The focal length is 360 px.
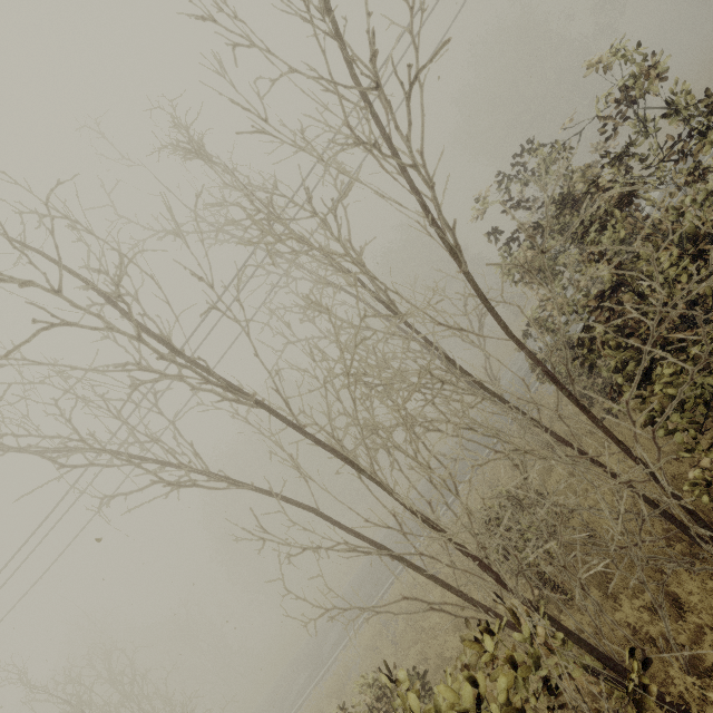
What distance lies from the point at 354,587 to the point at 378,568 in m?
3.01

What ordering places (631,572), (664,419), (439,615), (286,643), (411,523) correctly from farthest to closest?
(286,643) > (411,523) > (439,615) > (631,572) > (664,419)

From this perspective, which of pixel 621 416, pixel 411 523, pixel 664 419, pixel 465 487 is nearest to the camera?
pixel 664 419

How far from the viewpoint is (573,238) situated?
6484mm

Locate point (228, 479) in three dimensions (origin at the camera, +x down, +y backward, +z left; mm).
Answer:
(2116, -6129, 2193)

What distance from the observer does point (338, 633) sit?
17.9 meters

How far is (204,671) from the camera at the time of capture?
32031 millimetres

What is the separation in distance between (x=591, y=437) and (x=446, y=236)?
8.83 metres

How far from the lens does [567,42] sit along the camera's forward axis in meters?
34.0

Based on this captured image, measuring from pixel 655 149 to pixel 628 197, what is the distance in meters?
0.89

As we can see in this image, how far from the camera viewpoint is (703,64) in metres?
29.5

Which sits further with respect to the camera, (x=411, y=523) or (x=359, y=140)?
(x=411, y=523)

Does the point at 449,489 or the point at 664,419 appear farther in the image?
the point at 664,419

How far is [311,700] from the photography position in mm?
15820

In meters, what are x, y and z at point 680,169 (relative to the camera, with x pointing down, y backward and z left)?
(-2.43, -4.64, -4.21)

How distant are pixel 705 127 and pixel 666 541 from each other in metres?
6.11

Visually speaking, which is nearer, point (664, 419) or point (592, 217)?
point (664, 419)
